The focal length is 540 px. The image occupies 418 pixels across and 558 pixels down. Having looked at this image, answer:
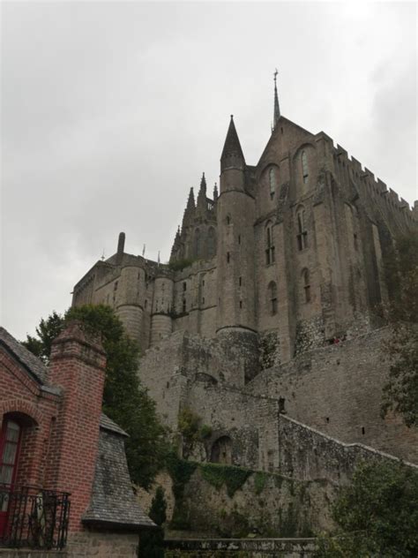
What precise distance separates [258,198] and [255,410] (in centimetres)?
2802

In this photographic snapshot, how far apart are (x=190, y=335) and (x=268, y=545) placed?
891 inches

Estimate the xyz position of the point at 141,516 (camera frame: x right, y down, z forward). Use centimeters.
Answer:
(-161, 567, 1291)

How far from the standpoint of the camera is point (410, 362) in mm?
19906

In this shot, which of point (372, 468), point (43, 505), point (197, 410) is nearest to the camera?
point (43, 505)

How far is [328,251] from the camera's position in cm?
4400

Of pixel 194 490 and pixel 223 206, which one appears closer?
pixel 194 490

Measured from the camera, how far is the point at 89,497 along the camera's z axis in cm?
1188

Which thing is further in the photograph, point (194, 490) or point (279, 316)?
point (279, 316)

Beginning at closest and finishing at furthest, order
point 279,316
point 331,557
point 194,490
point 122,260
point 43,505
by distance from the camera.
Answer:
1. point 43,505
2. point 331,557
3. point 194,490
4. point 279,316
5. point 122,260

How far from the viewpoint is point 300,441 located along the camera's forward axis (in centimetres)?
2533

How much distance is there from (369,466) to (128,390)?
608 inches

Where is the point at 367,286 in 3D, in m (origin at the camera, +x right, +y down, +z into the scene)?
(13.25, 0.63, 45.28)

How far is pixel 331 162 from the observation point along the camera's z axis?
157ft

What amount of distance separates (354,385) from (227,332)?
59.1 ft

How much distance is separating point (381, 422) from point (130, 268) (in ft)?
137

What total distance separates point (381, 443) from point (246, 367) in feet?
57.8

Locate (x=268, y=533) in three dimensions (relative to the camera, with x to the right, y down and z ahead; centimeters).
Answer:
(242, 1034, 2198)

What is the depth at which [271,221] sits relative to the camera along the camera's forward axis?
51000 millimetres

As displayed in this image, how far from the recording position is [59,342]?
41.7ft

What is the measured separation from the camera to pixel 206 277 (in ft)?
209

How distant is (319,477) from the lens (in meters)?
23.5
